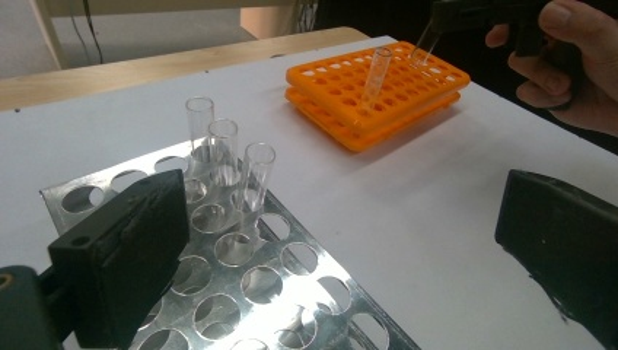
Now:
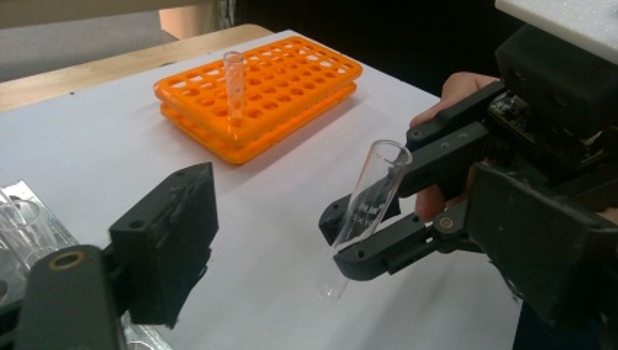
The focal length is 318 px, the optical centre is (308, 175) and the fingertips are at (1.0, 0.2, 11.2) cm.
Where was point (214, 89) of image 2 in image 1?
[339, 81]
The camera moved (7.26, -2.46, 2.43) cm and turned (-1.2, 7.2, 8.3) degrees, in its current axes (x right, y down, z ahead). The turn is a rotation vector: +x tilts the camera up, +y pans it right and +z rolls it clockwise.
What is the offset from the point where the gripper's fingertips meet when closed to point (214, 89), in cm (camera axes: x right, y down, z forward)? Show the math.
Match in image 1: (339, 81)
Lens distortion: small
Corrected for the turn = (339, 81) rotated by (1.2, -7.2, -8.3) degrees = (285, 73)
Parallax in x = 285 - 214 = 71 px
Pixels from centre = 285 - 308 = -23 px
Depth = (focal length · move right - pixels from centre · move ahead) / parallax = (318 · 7.26 - (-23) · 2.43) / 71 = (2308.68 - (-55.89)) / 71 = 2364.57 / 71 = 33.3 cm
Right of the camera = (x - centre x) · depth / focal length = (214 - 308) · 33.3 / 318 = -9.8 cm
Down from the camera = (y - centre y) · depth / focal length = (89 - 175) · 33.3 / 318 = -9.0 cm
Offset = (right, down, depth) - fingertips = (-9.8, -9.0, 33.3) - (1.0, 0.2, 11.2) = (-10.8, -9.2, 22.1) cm
Is that point where the fingertips would close? no
